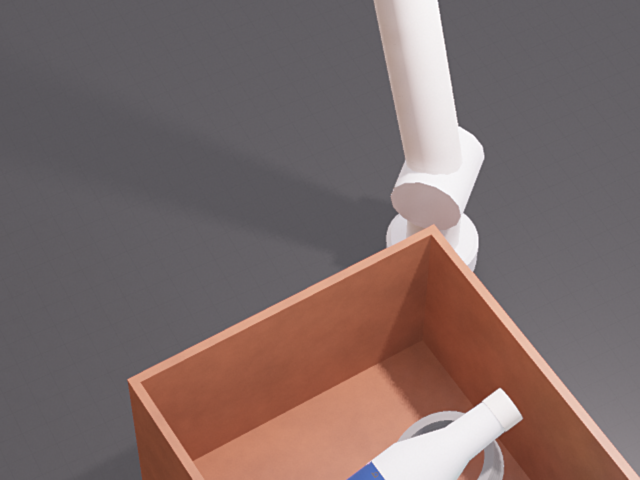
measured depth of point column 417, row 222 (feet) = 5.7
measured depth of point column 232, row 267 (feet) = 6.0
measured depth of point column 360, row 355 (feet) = 5.7
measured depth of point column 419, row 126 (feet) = 5.4
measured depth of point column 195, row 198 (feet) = 6.2
